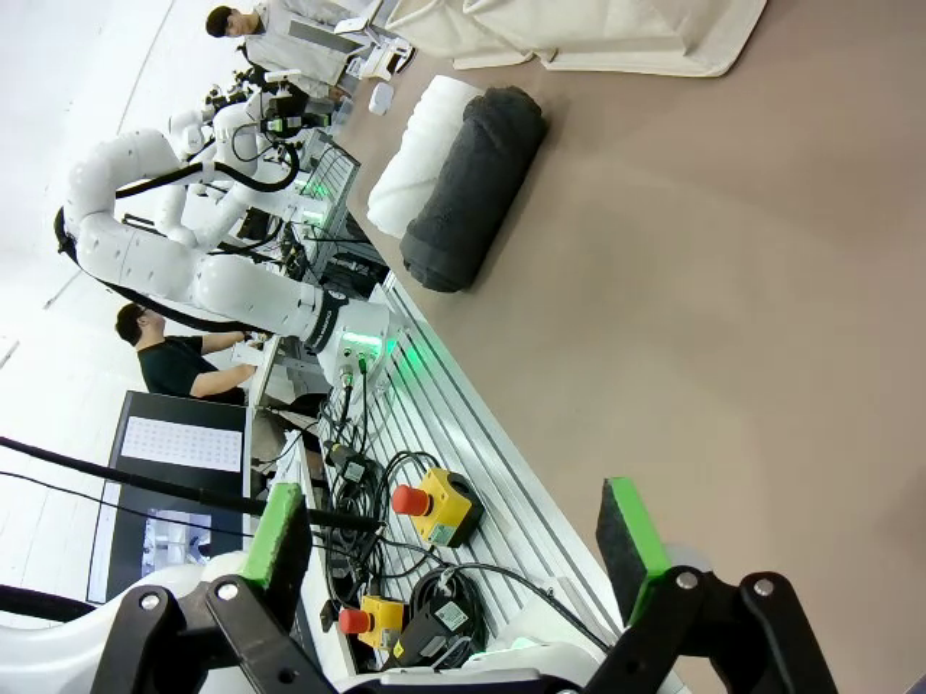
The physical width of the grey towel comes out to 7.7 cm.
